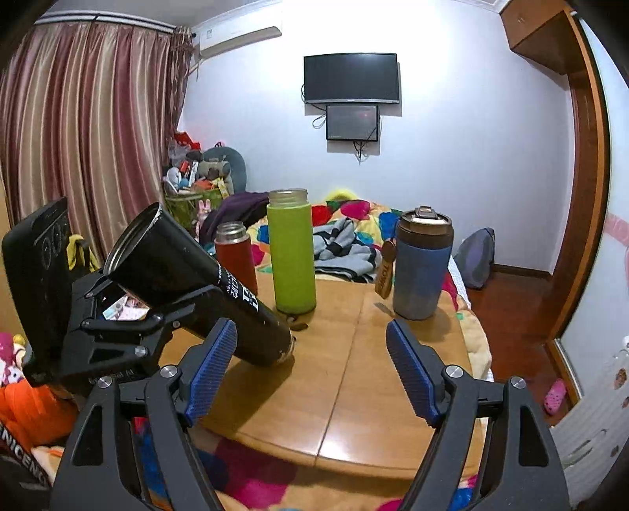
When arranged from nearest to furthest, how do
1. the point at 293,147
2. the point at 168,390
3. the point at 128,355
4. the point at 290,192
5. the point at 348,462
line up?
the point at 168,390 → the point at 128,355 → the point at 348,462 → the point at 290,192 → the point at 293,147

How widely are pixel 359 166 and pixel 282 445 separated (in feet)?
6.245

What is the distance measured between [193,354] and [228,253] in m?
0.297

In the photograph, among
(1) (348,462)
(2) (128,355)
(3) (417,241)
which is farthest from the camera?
(3) (417,241)

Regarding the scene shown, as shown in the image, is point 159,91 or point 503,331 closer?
point 503,331

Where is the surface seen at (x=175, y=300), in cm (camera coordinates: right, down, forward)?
(-8.6, 2.6, 13.9)

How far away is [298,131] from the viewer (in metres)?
1.801

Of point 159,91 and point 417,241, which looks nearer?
point 417,241

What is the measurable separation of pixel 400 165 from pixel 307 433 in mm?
1884

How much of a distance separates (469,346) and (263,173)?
202.2cm

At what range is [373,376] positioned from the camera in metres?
0.246

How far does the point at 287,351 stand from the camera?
0.844 feet

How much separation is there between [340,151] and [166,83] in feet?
6.046

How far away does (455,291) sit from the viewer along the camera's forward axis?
25.24 inches

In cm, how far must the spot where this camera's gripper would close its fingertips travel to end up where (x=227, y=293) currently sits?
7.7

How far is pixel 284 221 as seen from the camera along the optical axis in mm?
312

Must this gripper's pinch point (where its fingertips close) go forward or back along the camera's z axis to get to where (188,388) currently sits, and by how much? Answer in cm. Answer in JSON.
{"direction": "back", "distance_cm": 6.5}

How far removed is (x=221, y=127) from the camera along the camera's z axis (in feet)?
6.387

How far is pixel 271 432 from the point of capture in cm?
18.6

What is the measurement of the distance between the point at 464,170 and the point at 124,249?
2049 millimetres

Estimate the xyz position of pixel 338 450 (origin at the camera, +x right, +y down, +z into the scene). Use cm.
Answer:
(2.6, 16.8, 16.6)

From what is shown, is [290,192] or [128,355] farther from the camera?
[290,192]

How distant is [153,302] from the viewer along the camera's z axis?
0.135 m

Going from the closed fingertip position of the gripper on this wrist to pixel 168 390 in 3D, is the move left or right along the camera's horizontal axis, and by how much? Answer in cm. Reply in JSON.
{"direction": "left", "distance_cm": 4.6}

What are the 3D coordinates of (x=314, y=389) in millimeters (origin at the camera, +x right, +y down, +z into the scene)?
(6, 137, 235)

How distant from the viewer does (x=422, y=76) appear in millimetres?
1302

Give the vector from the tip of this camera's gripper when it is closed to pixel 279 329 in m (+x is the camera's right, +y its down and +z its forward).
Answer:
(-0.031, 0.033, 0.112)
